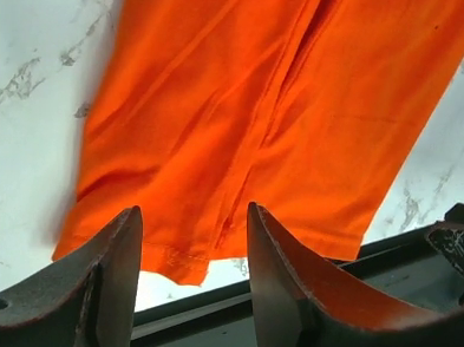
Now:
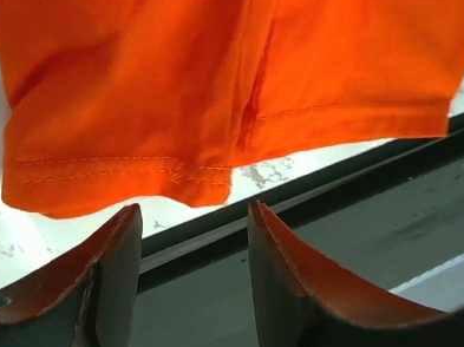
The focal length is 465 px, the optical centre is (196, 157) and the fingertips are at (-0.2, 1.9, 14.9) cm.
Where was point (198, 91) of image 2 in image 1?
[197, 205]
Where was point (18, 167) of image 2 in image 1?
[72, 239]
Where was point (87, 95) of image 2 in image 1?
[127, 198]
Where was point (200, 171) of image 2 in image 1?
[188, 259]
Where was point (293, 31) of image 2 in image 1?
[263, 175]
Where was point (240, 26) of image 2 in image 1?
[230, 168]
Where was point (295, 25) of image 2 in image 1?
[265, 171]
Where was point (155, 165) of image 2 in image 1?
[158, 251]
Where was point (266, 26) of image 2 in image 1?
[246, 170]
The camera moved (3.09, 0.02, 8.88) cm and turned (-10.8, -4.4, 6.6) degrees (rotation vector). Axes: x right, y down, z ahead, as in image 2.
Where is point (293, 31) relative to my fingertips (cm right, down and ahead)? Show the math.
Match in image 1: (263, 175)
Lens distortion: small
With the camera's turn undone = (263, 175) rotated by (10.8, 4.4, -6.6) degrees = (298, 76)
Shift in y = 76 − 31 = 45 px
Pixels from centre = 76 − 157 = -81 px
Depth = (focal length × move down − pixels from centre × move ahead) / shift = (465 × 0.02 − (-81) × 8.88) / 45 = (9.3 − (-719.28)) / 45 = 728.58 / 45 = 16.2 cm
Right of the camera = (x − centre x) × depth / focal length = (293 − 196) × 16.2 / 465 = 3.4 cm
Down from the camera = (y − centre y) × depth / focal length = (31 − 157) × 16.2 / 465 = -4.4 cm
From the fingertips = (right, down, depth) − fingertips = (3.4, -4.4, 16.2) − (-0.2, 1.9, 14.9) = (3.6, -6.3, 1.3) cm
Is that point where the fingertips would close? no
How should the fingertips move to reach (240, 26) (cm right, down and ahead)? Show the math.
Match in image 1: (230, 168)
Lens distortion: small
With the camera's turn undone = (230, 168) rotated by (10.8, 4.4, -6.6) degrees = (263, 73)
Shift in y = 73 − 26 = 47 px
Pixels from centre = 73 − 157 = -84 px
Depth = (focal length × move down − pixels from centre × move ahead) / shift = (465 × 0.02 − (-84) × 8.88) / 47 = (9.3 − (-745.92)) / 47 = 755.22 / 47 = 16.1 cm
Right of the camera = (x − centre x) × depth / focal length = (240 − 196) × 16.1 / 465 = 1.5 cm
Down from the camera = (y − centre y) × depth / focal length = (26 − 157) × 16.1 / 465 = -4.5 cm
From the fingertips = (right, down, depth) − fingertips = (1.5, -4.5, 16.1) − (-0.2, 1.9, 14.9) = (1.7, -6.4, 1.2) cm
Is that point where the fingertips would close? no
